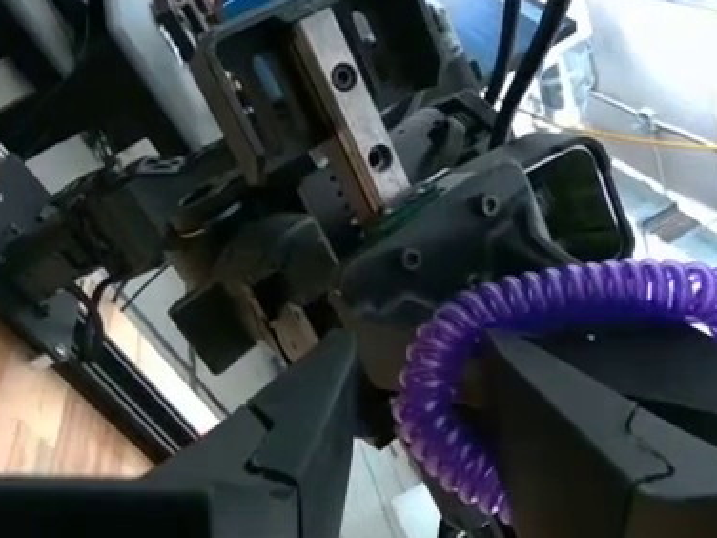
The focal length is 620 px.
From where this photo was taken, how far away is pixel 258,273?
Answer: Measured from the camera, pixel 258,273 is 21.3 centimetres away.
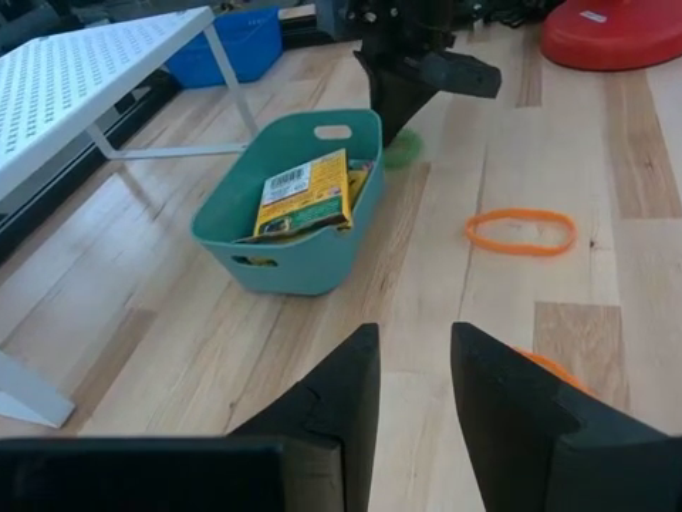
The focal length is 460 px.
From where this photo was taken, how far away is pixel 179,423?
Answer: Measured from the camera, pixel 179,423 is 27.9 centimetres away.
